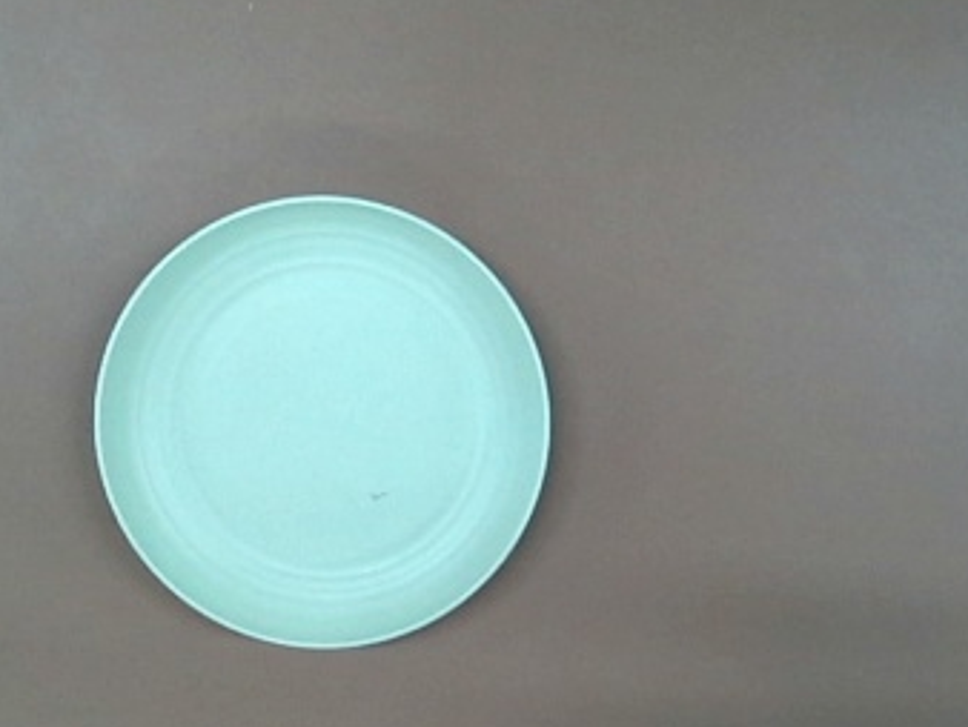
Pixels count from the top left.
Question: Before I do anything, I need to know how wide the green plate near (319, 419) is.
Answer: 0.228 meters or so.

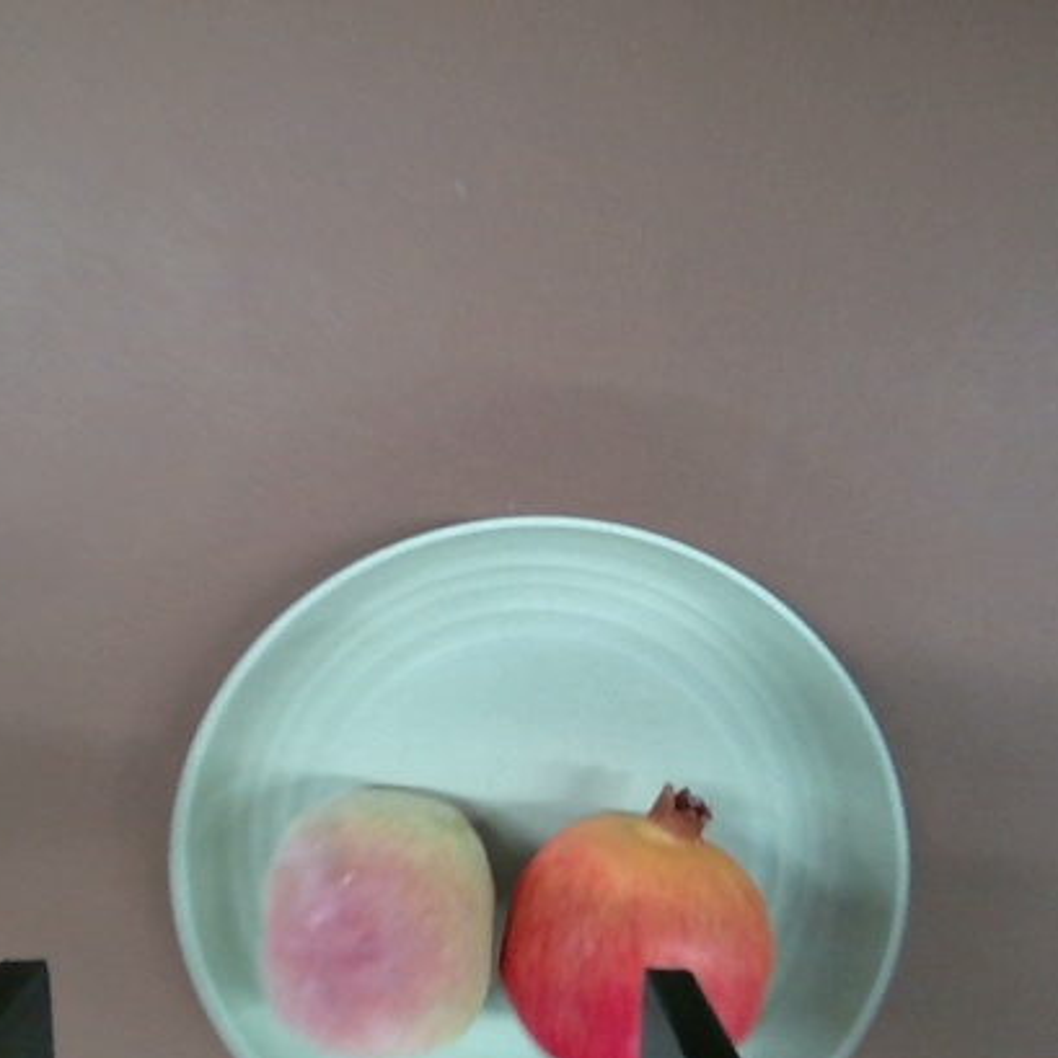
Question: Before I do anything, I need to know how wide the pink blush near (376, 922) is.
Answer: 0.048 meters or so.

